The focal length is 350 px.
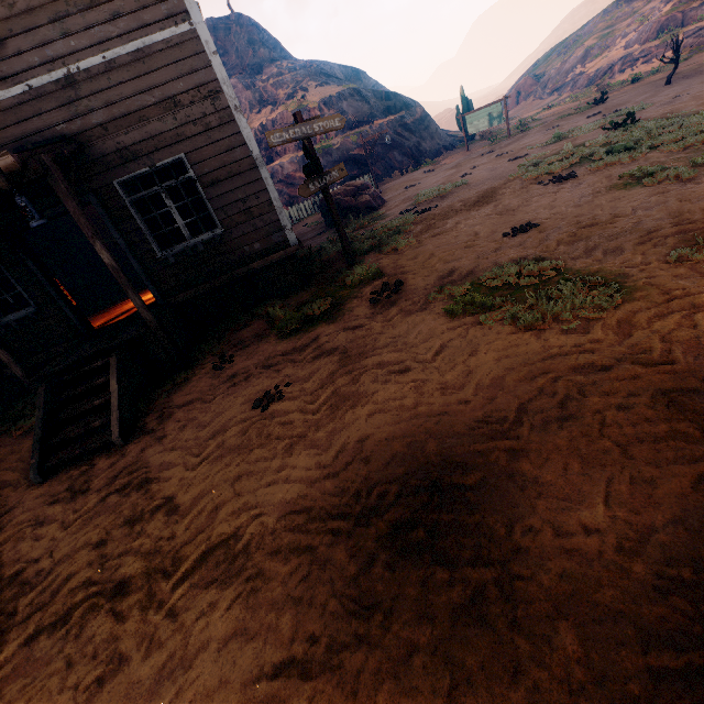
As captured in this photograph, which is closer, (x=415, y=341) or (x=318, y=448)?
(x=318, y=448)

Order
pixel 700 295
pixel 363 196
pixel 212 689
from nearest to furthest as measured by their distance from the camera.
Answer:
pixel 212 689 → pixel 700 295 → pixel 363 196

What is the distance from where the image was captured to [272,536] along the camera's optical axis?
2646mm

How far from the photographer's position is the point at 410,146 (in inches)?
978

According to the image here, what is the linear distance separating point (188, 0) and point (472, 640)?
29.8 feet

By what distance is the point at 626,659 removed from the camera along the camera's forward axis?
1505 millimetres

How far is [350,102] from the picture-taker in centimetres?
2706

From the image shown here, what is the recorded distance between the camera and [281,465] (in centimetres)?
331

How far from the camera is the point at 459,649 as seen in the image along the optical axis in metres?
1.71

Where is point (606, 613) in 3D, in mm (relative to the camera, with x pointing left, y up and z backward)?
(-1204, -1235, -1664)

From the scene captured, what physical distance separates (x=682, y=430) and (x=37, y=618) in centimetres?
489

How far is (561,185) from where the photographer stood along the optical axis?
8.42 metres

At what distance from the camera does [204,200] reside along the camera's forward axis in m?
7.13

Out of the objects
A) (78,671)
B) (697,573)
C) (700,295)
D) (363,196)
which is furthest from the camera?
(363,196)

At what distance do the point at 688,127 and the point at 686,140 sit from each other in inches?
47.3

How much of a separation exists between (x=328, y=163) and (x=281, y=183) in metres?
3.40

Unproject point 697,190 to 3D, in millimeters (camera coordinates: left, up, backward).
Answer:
(-5317, 2477, -5410)

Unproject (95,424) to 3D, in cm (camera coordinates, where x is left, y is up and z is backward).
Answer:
(366, -103, -502)

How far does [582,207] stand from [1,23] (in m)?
10.2

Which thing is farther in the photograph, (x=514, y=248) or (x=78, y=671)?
(x=514, y=248)

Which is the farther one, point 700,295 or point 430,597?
point 700,295

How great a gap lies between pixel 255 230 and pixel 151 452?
5.01m

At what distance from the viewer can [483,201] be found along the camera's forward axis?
950 centimetres
